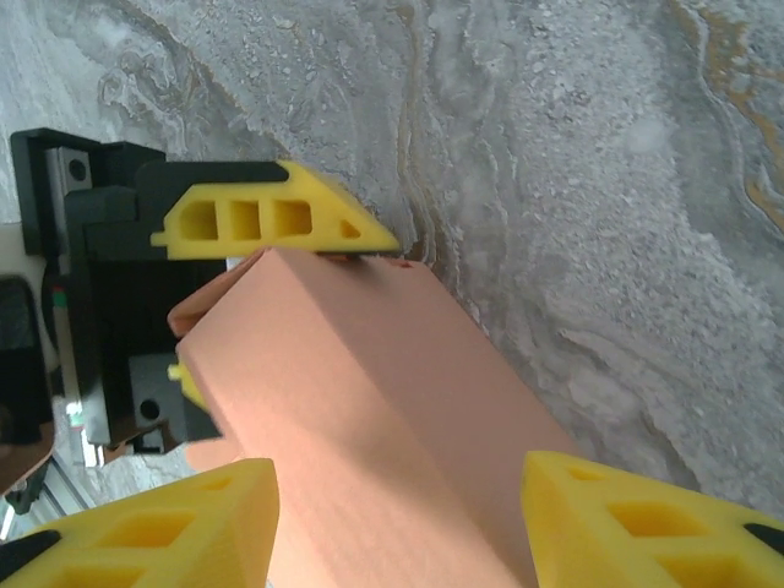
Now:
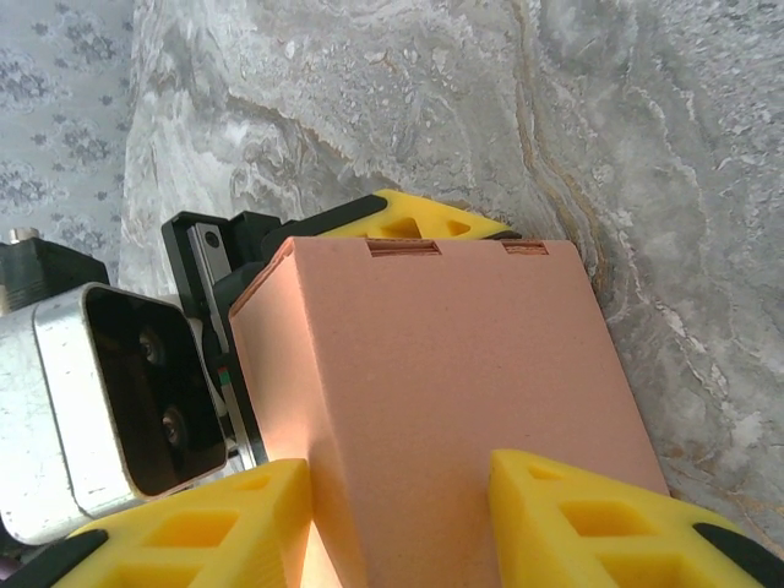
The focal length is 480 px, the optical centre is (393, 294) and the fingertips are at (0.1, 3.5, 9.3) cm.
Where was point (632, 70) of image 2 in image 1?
[484, 127]
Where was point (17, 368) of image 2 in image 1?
out of view
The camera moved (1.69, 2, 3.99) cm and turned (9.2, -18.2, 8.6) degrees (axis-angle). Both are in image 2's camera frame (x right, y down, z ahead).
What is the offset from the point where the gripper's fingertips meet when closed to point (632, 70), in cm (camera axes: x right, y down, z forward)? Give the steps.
Same point in image 1: (484, 127)
Lens distortion: small
Corrected for the turn = (484, 127) rotated by (-9.2, 18.2, -8.6) degrees = (626, 172)
Parallax in y = 172 - 70 = 102 px
Pixels from centre = 172 - 294 = -122 px
Depth = (focal length * move down - pixels from centre * move ahead) / parallax = (480 * 2 - (-122) * 3.99) / 102 = (960 - (-486.78)) / 102 = 1446.78 / 102 = 14.2 cm
Right of the camera = (x - centre x) * depth / focal length = (632 - 393) * 14.2 / 480 = 7.1 cm
Down from the camera = (y - centre y) * depth / focal length = (70 - 294) * 14.2 / 480 = -6.6 cm
From the fingertips = (right, down, depth) - fingertips = (7.1, -6.6, 14.2) - (0.1, 3.5, 9.3) = (7.0, -10.1, 4.9) cm
Between the fingers? no
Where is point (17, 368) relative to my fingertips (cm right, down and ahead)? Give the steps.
Same point in image 1: out of view, so can't triangulate
Depth ≈ 8.3 cm
Right of the camera = (x - centre x) * depth / focal length = (17 - 393) * 8.3 / 480 = -6.5 cm
Down from the camera = (y - centre y) * depth / focal length = (368 - 294) * 8.3 / 480 = 1.3 cm
From the fingertips = (right, down, depth) - fingertips = (-6.5, 1.3, 8.3) - (0.1, 3.5, 9.3) = (-6.6, -2.2, -1.0) cm
Between the fingers? no
